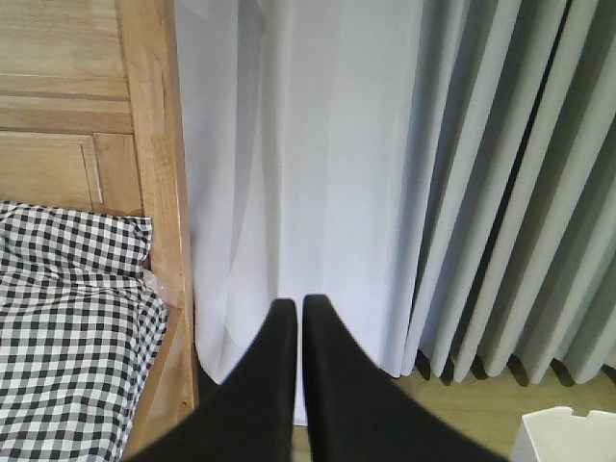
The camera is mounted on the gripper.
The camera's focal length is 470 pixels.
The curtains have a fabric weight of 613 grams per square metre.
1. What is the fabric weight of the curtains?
The curtains have a fabric weight of 613 grams per square metre.
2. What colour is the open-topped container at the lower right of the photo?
The container is white.
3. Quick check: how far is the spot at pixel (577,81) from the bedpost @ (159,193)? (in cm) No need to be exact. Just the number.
82
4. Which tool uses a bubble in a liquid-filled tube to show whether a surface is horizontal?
A spirit level uses a bubble to show whether a surface is horizontal.
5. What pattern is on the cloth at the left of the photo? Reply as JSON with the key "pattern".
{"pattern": "checked"}
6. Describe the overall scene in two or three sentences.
A wooden frame with a cloth-covered surface beside it stands on the left, and long pale curtains hang behind. A light container sits on the floor at the lower right. The dark gripper reaches in from the bottom edge.
